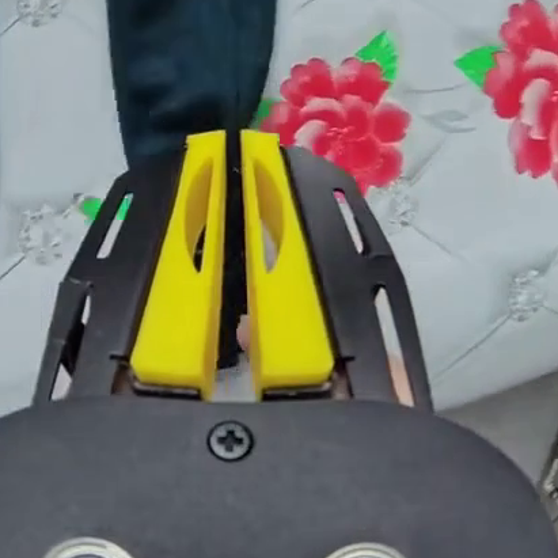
Which of pixel 26,375 and pixel 170,331 is at the greater distance from the camera? Pixel 26,375
depth of pixel 33,310
No need to be exact. 208 millimetres
From where this photo was taken, how far away is pixel 150,46? No need to be exact. 163 millimetres
Report the depth value at pixel 30,186. No need to be exact. 187 millimetres
Quick one: depth of pixel 80,224? No need to be exact. 196 millimetres
does pixel 452,148 exceed 90 millimetres in distance from the camera
Reply YES or NO. YES
